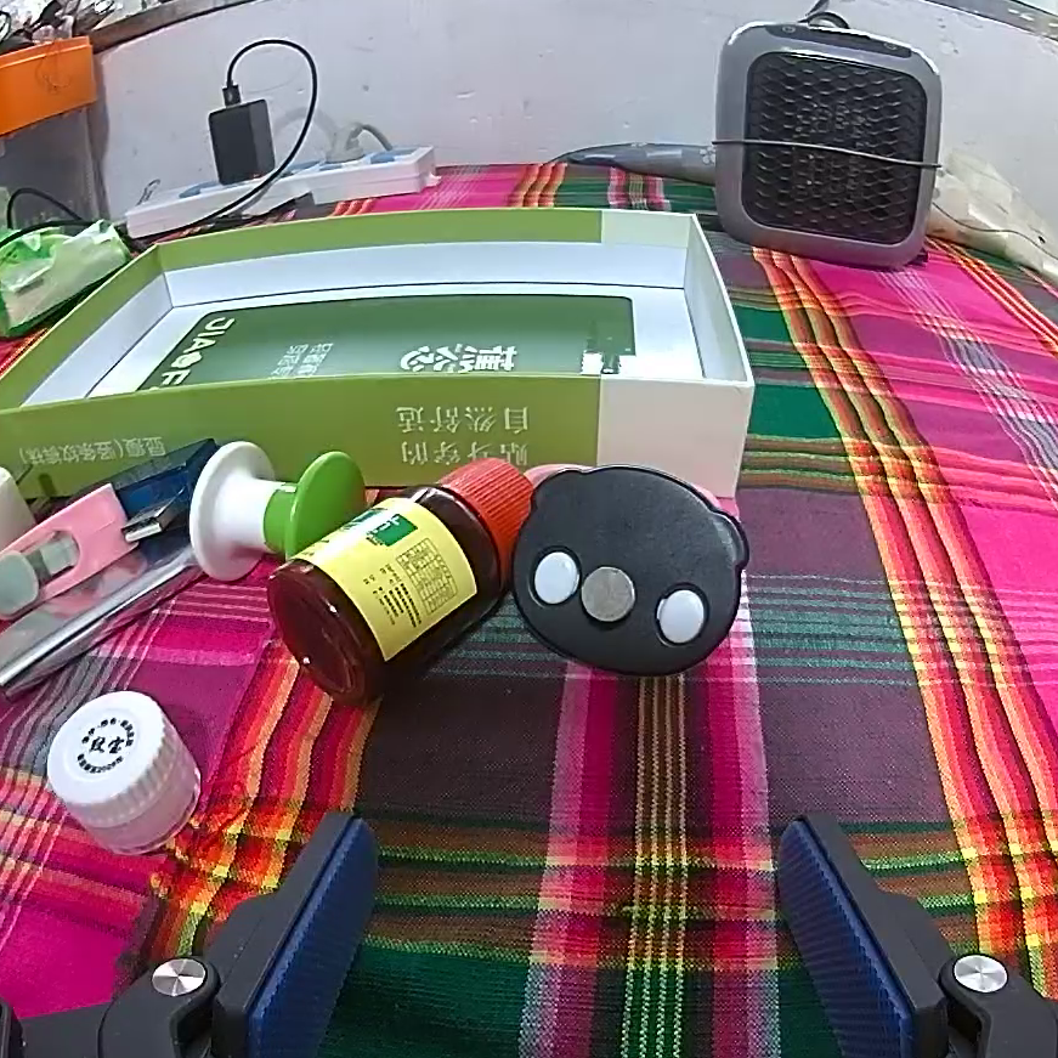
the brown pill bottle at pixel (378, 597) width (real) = 3 cm.
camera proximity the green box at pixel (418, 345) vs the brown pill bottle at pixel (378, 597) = The brown pill bottle.
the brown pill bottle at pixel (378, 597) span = 6 cm.
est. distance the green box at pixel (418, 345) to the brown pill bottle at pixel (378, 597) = 16 cm.
